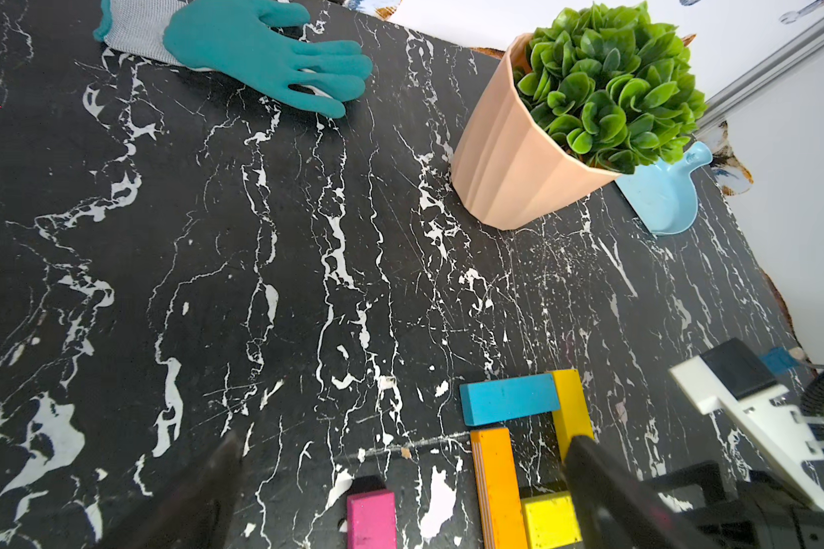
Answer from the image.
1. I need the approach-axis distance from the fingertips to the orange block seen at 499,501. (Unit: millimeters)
82 millimeters
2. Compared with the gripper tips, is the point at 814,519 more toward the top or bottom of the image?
bottom
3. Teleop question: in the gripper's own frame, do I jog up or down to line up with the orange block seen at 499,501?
down
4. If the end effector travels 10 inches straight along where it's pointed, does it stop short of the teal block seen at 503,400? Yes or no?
no
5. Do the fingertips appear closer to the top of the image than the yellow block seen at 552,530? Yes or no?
yes
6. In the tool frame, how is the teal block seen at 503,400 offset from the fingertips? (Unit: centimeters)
7.8 centimeters to the right, 12.6 centimeters down, 13.5 centimeters forward
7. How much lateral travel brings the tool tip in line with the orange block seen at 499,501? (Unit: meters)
0.067 meters to the right
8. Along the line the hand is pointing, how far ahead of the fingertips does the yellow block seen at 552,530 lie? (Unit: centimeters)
7.6 centimeters
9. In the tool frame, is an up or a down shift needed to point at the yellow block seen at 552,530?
down
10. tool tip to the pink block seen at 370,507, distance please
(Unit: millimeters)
151 millimeters
